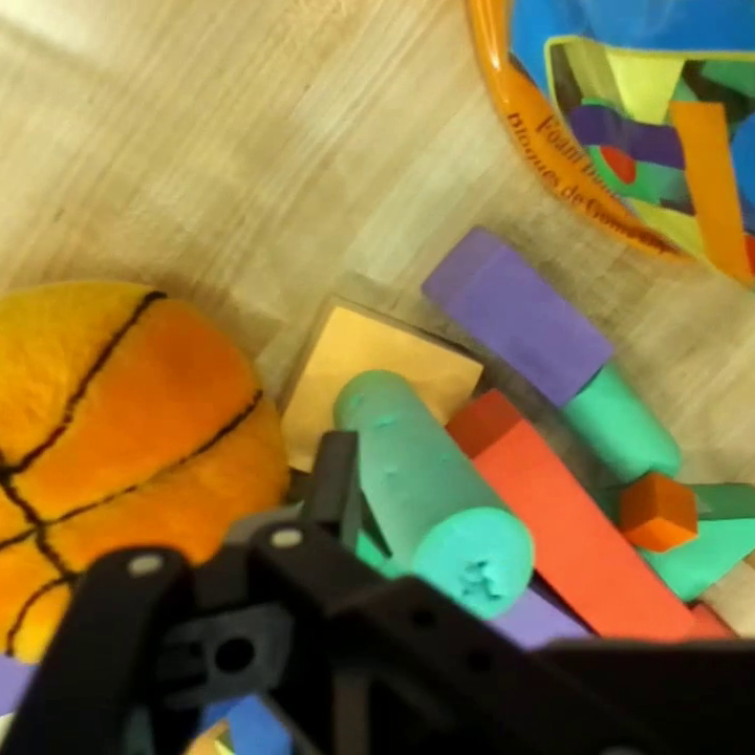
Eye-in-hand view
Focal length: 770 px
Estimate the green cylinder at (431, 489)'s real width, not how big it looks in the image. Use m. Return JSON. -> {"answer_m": 0.036}
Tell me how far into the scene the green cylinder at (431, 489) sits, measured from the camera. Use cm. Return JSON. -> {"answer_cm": 23.5}
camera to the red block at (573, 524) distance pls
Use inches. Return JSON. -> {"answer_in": 12.7}
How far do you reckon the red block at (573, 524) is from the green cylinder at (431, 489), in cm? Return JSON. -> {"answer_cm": 10.9}
